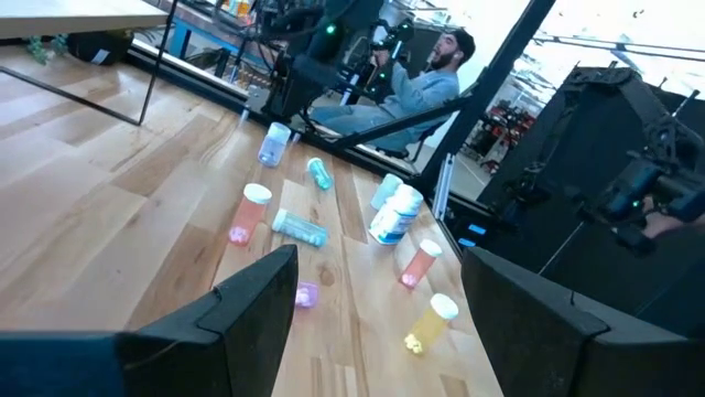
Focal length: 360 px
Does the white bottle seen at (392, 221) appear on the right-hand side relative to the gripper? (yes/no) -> Yes
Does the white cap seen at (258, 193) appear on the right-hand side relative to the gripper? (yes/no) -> No
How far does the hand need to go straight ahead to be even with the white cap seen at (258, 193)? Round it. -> 0.23 m
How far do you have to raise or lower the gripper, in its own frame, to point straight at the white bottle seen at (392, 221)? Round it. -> Down by 0.14 m
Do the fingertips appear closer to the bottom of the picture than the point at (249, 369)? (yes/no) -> No
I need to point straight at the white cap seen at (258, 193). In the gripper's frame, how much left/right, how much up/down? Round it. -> Left by 0.10 m; down by 0.05 m
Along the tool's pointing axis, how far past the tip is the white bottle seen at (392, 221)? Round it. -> 0.37 m
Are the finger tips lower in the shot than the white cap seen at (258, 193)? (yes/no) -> Yes
